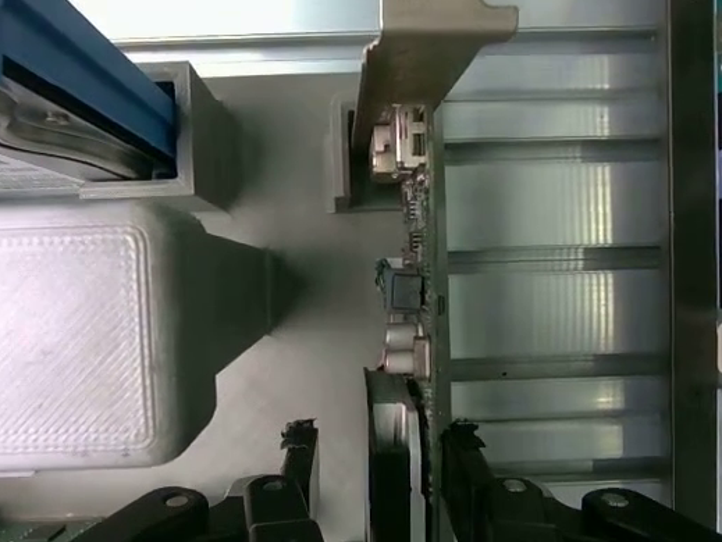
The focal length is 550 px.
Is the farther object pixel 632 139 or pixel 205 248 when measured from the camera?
pixel 632 139

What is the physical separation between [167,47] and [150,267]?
173mm

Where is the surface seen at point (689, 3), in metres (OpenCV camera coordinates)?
(0.109, -0.089, 0.184)

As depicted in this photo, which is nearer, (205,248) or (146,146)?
(205,248)

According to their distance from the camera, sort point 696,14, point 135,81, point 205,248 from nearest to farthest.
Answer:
1. point 205,248
2. point 135,81
3. point 696,14

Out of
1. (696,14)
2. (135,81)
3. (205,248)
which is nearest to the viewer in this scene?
(205,248)

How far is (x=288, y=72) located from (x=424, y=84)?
11.4 centimetres

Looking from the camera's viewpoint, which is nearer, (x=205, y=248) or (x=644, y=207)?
(x=205, y=248)

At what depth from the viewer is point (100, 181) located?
0.154 metres

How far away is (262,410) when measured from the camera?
195 millimetres

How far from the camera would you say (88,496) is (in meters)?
0.193

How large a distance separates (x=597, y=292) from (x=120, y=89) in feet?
0.554

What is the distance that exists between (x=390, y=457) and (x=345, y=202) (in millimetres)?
77

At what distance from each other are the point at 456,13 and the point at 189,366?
58 mm

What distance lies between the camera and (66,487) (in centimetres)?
19.3

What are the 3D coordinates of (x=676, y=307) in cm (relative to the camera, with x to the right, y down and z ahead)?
(10.8, 1.3, 18.7)

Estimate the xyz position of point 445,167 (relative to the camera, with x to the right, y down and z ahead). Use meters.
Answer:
(0.031, -0.038, 0.201)

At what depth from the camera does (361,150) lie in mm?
162

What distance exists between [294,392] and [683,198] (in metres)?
0.150

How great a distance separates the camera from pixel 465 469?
0.113 meters

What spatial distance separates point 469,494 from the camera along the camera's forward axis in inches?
4.23

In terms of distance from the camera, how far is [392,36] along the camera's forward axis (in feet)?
0.253

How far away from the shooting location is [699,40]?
0.184 metres
